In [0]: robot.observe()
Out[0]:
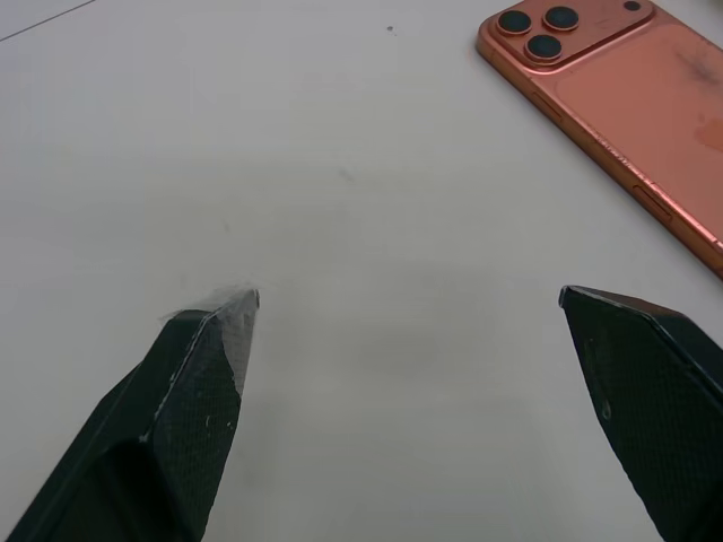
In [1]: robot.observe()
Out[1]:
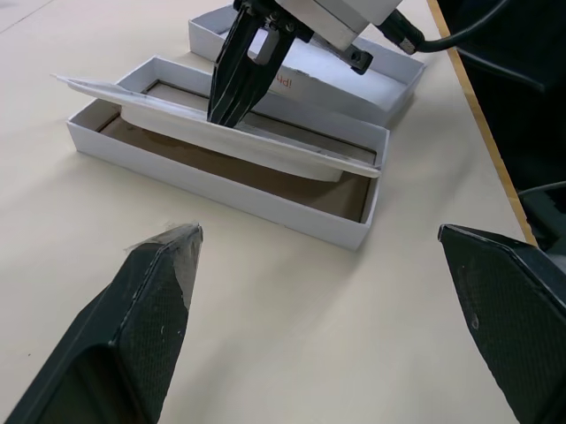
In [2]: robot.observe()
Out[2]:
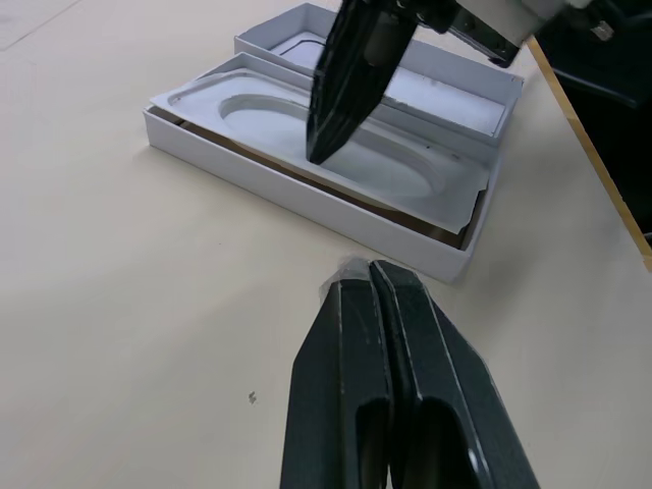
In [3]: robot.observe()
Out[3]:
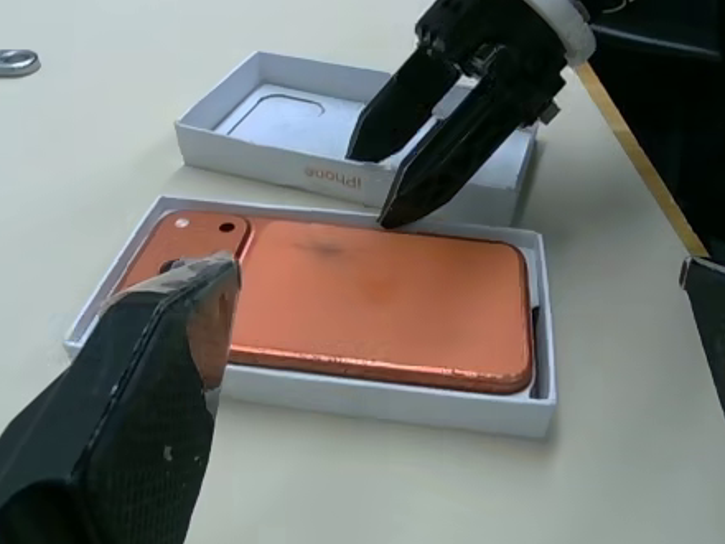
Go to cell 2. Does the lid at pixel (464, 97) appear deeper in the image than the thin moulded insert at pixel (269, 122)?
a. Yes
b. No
a
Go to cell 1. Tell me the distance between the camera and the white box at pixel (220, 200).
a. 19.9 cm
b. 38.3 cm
a
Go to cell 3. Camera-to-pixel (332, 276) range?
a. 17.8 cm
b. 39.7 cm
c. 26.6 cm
c
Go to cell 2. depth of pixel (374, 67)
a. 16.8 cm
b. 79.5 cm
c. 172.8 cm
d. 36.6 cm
a
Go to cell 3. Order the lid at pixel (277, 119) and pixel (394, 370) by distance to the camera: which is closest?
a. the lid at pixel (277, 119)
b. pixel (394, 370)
b
